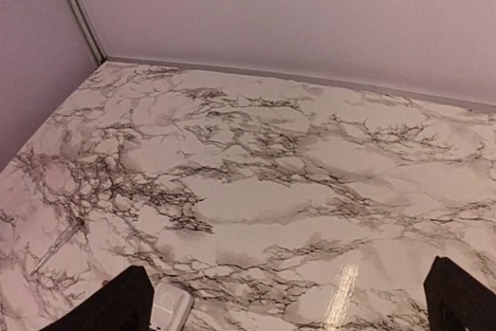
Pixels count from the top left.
In the wrist-mounted camera's picture, how far above or below the tool's aim does the white remote control at (173, 303) appear?
[1] up by 0.238 meters [2] down by 0.238 meters
2
How much more forward travel do the fingers need to be level with the white remote control at (173, 303)?
[1] 0.287 meters [2] 0.131 meters [3] 0.194 meters
2
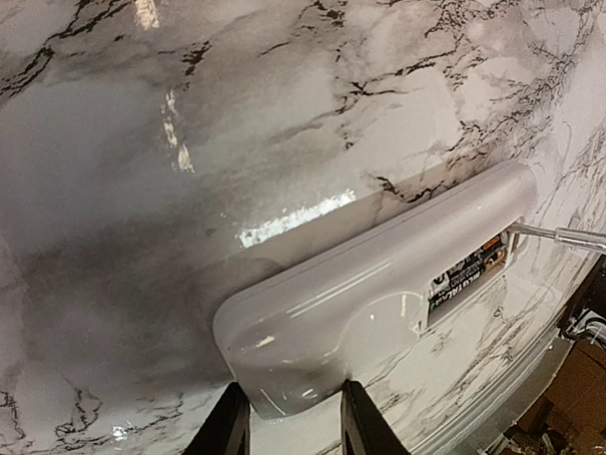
In the wrist-mounted camera's picture, how far above or below the tool's aim does the thin screwdriver at (584, 240) appear?
[1] down by 0.044 meters [2] up by 0.044 meters
2
How much more forward travel do the fingers need to be level with the thin screwdriver at (584, 240)?
0.016 meters
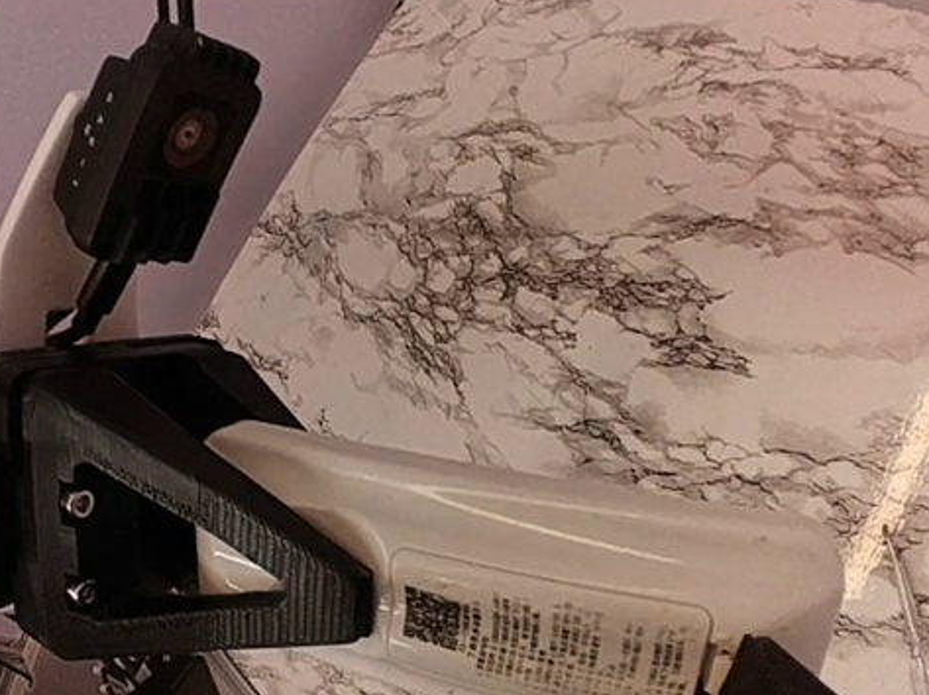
How much more forward travel do the fingers need to be level with the printed label at (603, 654)?
0.009 meters
